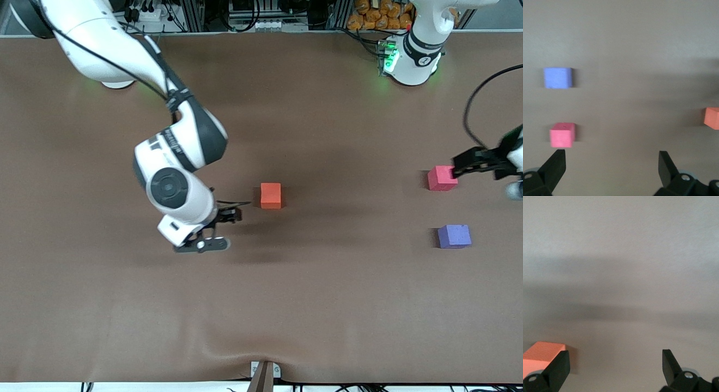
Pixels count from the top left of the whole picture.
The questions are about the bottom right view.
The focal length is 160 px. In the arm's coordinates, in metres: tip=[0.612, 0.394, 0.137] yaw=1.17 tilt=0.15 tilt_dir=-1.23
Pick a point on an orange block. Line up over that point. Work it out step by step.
Orange block: at (541, 359)
Going straight down, the gripper lands at: (628, 309)
Offset right in the image ≈ -0.148 m
Offset up in the image ≈ -0.078 m
Image right, in the arm's axes = (cos(yaw), sin(yaw)) = (cos(1.17), sin(1.17)) = (0.390, 0.921)
Image up, in the arm's axes = (-sin(yaw), cos(yaw)) = (-0.921, 0.390)
Move = offset right * image right + offset up * image up = -0.148 * (0.390, 0.921) + (-0.078) * (-0.921, 0.390) = (0.014, -0.167) m
Goal = tip + move = (0.612, 0.394) + (0.014, -0.167) = (0.626, 0.227) m
Distance to move = sqrt(0.014^2 + (-0.167)^2) = 0.168 m
Lined up before moving (within 0.02 m)? 0.168 >= 0.02, so no
